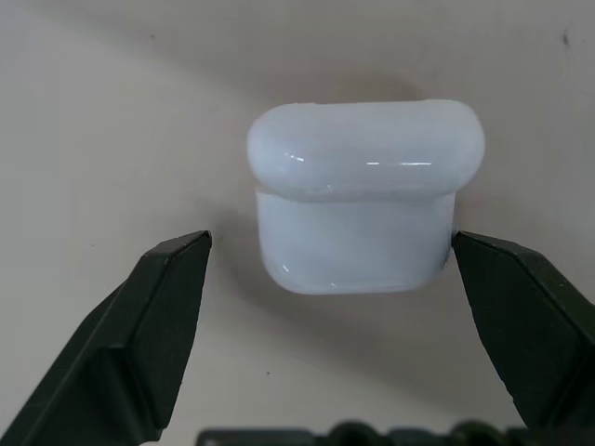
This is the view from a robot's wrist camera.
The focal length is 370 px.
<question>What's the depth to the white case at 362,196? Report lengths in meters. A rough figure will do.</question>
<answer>0.08 m.</answer>
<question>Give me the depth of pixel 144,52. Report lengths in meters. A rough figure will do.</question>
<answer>0.09 m.</answer>
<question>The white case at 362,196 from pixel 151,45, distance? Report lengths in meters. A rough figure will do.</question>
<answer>0.07 m.</answer>
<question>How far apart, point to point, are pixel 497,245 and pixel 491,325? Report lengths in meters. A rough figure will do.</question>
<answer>0.02 m.</answer>
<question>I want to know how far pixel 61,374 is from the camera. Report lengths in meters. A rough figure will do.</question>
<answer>0.06 m.</answer>
